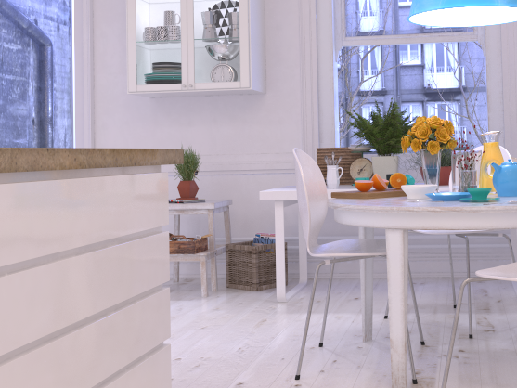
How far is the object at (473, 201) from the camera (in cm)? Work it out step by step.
Edge pixels: (460, 200), (499, 199)
True size ≈ 14.3 cm
Apparent size = sqrt((499 - 460)^2 + (200 - 199)^2) = 39 px
Focal length ≈ 820 px
Distance = focal length * true size / apparent size = 820 * 14.3 / 39 = 300.7 cm
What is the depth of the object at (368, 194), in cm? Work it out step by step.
Edge pixels: (329, 193), (405, 193)
True size ≈ 32.4 cm
Apparent size = 405 - 329 = 76 px
Distance = focal length * true size / apparent size = 820 * 32.4 / 76 = 349.6 cm
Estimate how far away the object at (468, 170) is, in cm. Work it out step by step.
Edge pixels: (471, 148), (466, 191)
True size ≈ 18.5 cm
Apparent size = sqrt((471 - 466)^2 + (191 - 148)^2) = 43 px
Distance = focal length * true size / apparent size = 820 * 18.5 / 43 = 352.8 cm
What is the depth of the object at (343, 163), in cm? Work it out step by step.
Edge pixels: (316, 155), (362, 155)
True size ≈ 29.1 cm
Apparent size = 362 - 316 = 46 px
Distance = focal length * true size / apparent size = 820 * 29.1 / 46 = 518.7 cm
